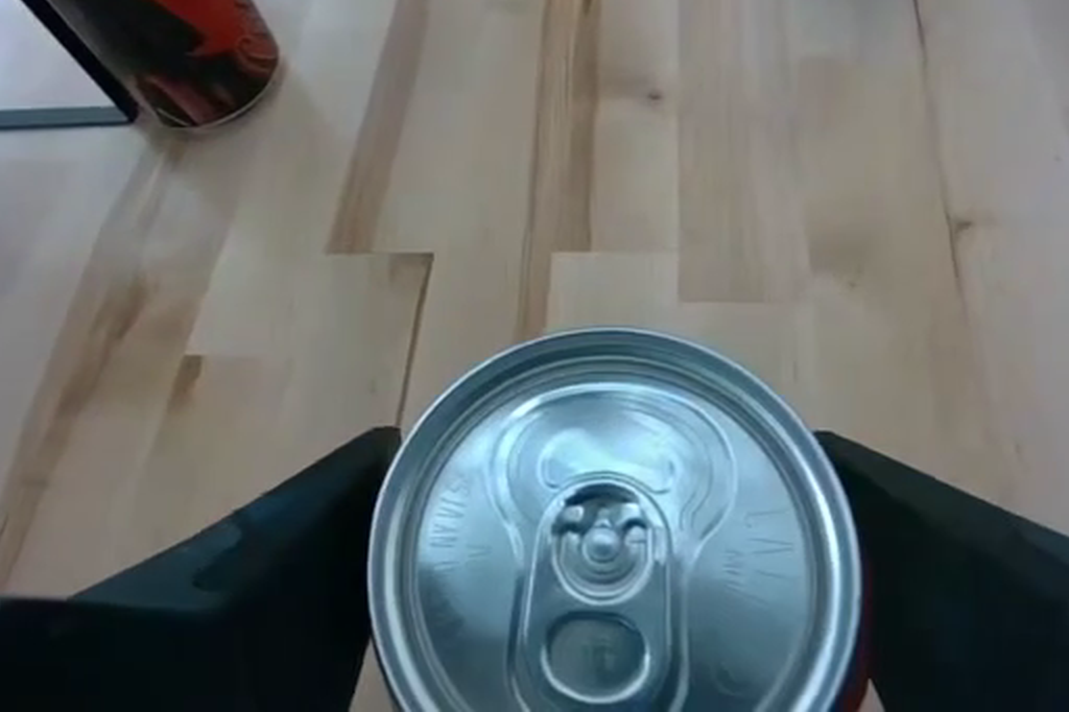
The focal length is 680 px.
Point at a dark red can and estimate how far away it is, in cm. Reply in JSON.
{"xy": [165, 15], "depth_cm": 24.7}
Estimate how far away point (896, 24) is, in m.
0.267
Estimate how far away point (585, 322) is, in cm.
22.5
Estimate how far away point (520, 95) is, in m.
0.279
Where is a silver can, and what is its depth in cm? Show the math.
Pixel: (614, 556)
Edges: (374, 520), (850, 520)
Apparent size = 850 - 374 = 476 px
Actual size ≈ 5.3 cm
Depth = focal length * actual size / apparent size = 680 * 5.3 / 476 = 7.6 cm
